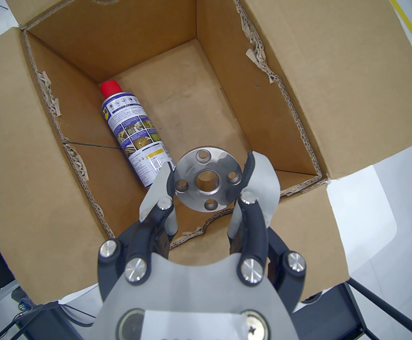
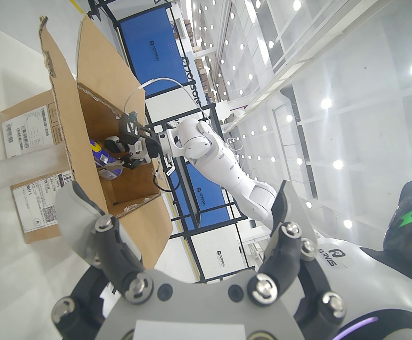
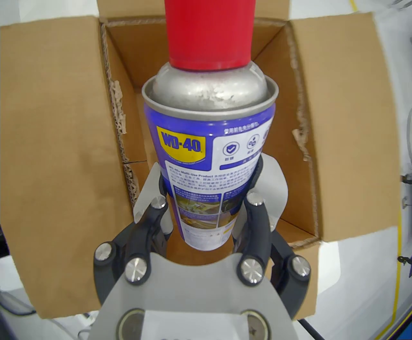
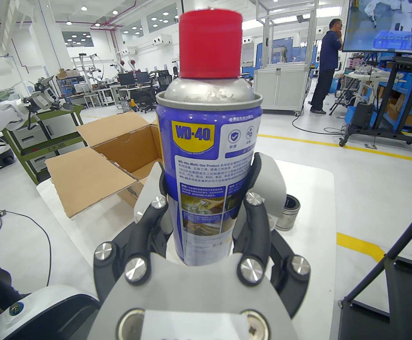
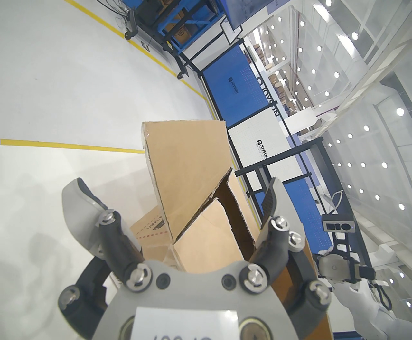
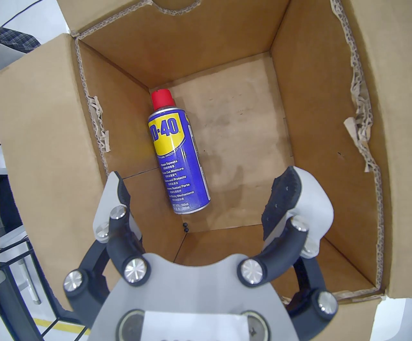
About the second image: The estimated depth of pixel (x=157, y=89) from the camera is 317.4cm.
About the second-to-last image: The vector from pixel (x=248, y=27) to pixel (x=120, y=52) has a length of 258.5cm.
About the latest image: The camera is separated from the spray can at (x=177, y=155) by 22.4cm.
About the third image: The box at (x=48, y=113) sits 13.2cm from the camera.
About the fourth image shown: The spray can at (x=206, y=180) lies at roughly 9.1cm from the camera.
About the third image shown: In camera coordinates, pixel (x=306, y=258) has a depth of 19.9cm.
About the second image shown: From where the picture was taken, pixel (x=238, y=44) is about 531.5cm away.
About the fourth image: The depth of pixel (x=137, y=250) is 6.6cm.
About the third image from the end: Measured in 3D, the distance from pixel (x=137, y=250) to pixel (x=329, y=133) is 298.3cm.
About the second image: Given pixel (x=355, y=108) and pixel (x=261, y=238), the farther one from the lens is pixel (x=261, y=238).
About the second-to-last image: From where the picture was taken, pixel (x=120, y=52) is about 150.0cm away.
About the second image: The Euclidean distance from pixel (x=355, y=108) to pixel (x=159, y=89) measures 340.8cm.
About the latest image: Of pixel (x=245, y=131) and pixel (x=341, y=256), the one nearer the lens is pixel (x=341, y=256).
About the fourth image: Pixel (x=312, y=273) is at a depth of 26.0cm.
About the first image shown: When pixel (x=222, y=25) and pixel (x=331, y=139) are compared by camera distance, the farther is pixel (x=222, y=25).
